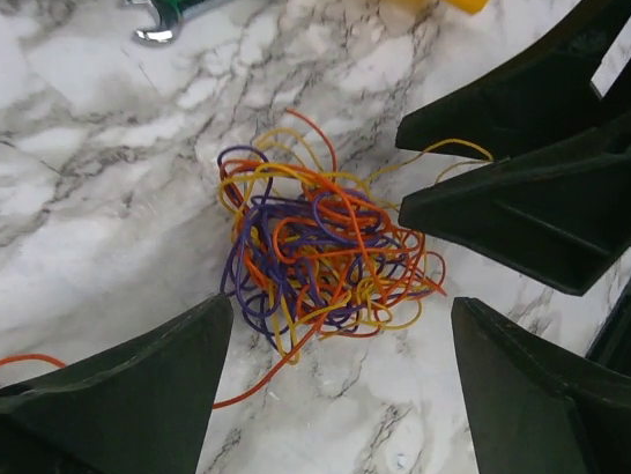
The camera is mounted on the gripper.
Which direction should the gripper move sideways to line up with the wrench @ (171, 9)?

left

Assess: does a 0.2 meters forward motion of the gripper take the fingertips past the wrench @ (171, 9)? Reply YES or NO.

YES

